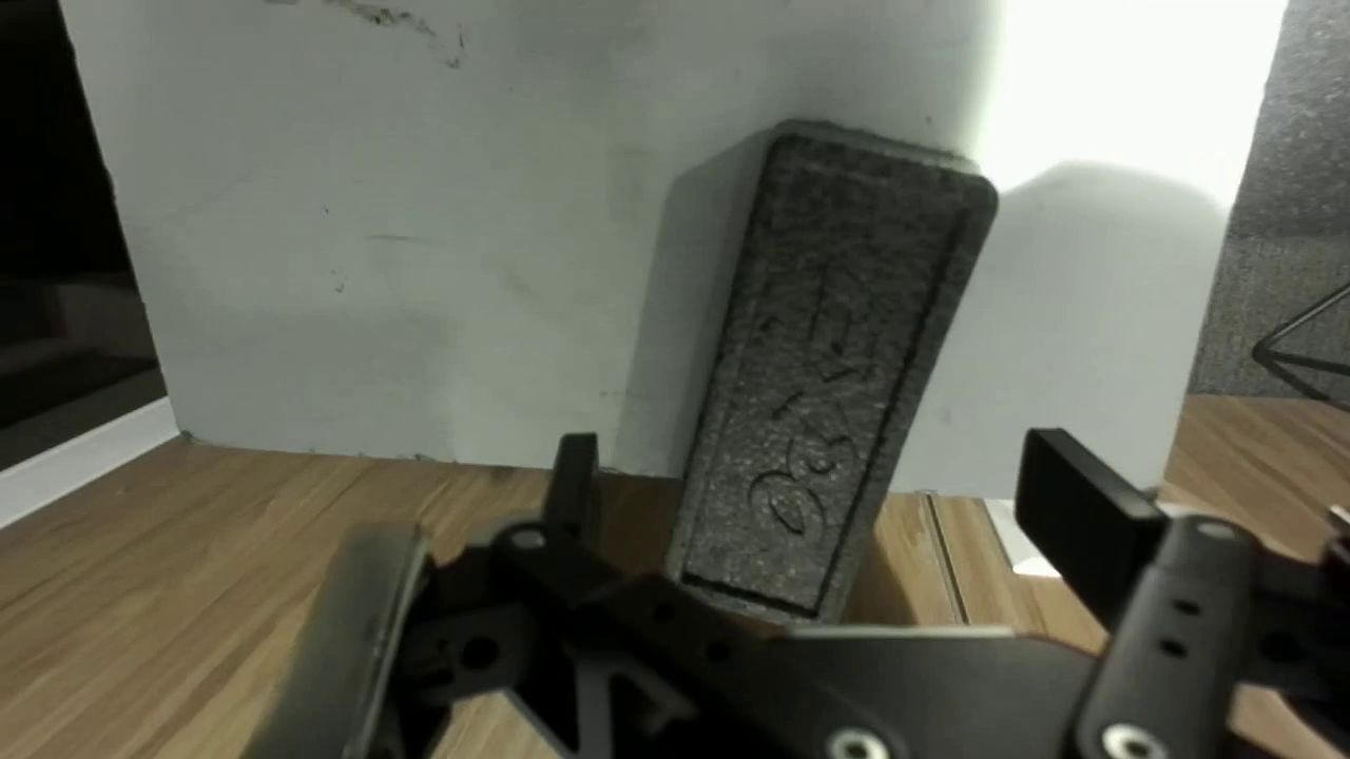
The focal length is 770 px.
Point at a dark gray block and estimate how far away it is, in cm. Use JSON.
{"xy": [833, 370], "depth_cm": 18.5}
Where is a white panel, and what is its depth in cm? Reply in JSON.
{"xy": [422, 265], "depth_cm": 22.1}
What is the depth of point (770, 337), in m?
0.184
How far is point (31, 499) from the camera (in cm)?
83.5
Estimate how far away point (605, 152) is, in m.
0.201
